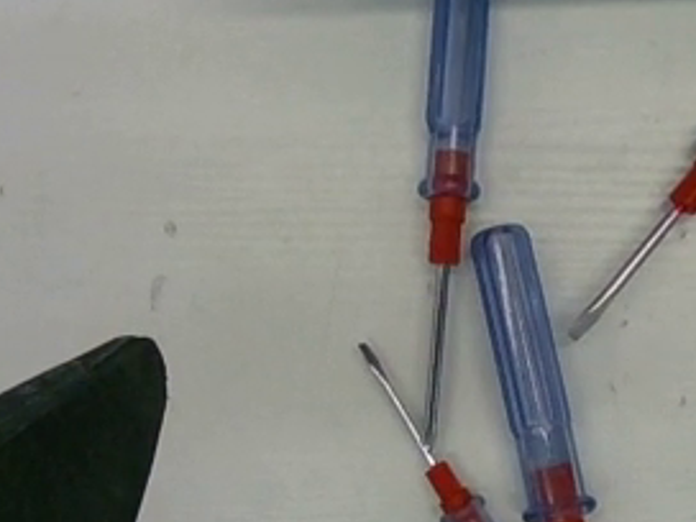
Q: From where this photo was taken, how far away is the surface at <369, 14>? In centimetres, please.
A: 35.0
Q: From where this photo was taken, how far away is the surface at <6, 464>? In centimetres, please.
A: 11.1
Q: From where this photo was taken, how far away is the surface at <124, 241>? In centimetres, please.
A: 35.5
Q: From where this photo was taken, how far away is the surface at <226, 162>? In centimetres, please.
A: 35.2
